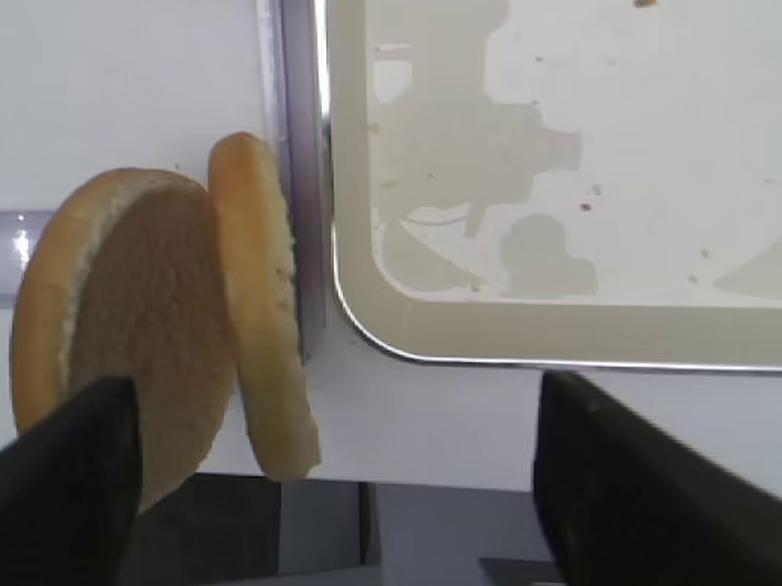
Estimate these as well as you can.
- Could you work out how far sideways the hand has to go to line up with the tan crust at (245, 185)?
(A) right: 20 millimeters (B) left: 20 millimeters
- (B) left: 20 millimeters
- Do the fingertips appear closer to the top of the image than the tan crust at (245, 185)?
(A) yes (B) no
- (B) no
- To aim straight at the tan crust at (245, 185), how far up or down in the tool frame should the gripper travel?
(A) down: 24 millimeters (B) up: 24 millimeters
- (B) up: 24 millimeters
